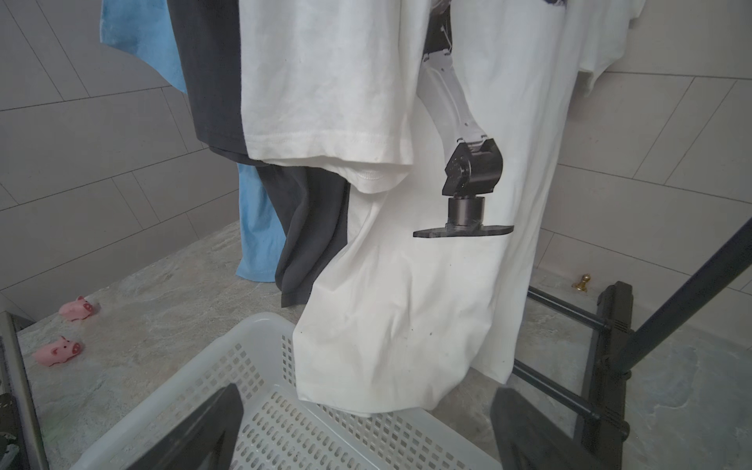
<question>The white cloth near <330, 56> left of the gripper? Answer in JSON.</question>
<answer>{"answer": true}</answer>
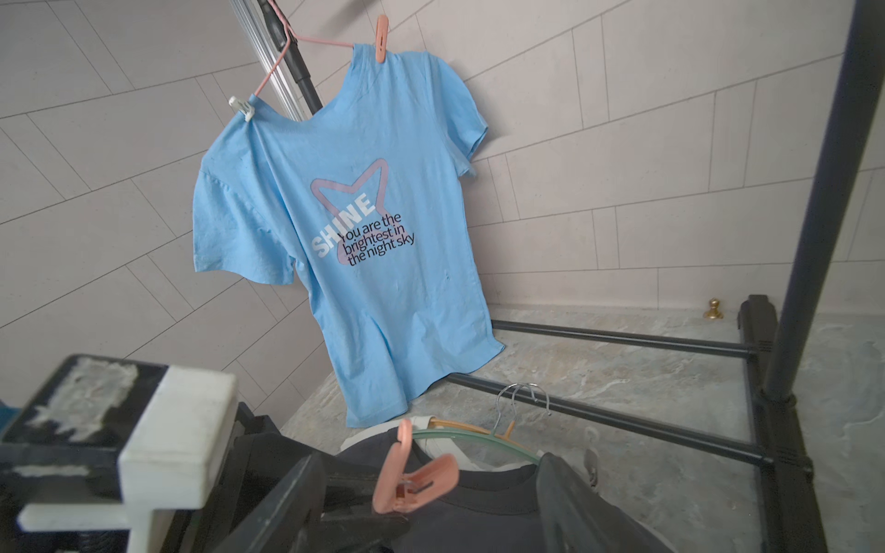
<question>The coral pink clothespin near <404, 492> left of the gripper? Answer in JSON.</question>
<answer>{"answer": true}</answer>
